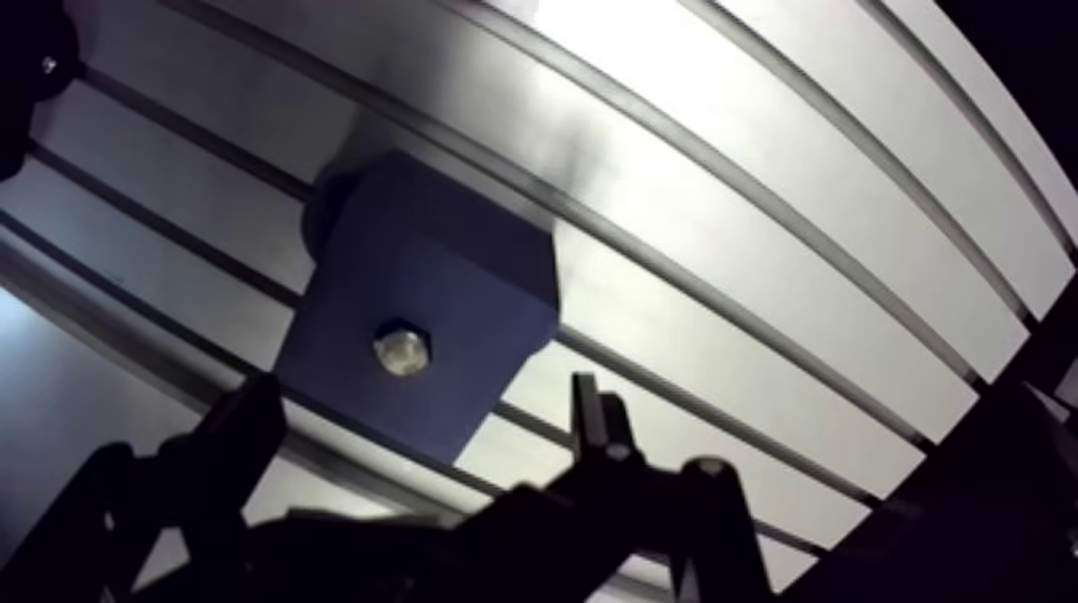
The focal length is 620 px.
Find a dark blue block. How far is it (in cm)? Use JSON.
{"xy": [435, 262], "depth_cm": 18.3}
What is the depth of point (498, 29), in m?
0.219
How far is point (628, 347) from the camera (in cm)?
27.6
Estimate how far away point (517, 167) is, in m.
0.243
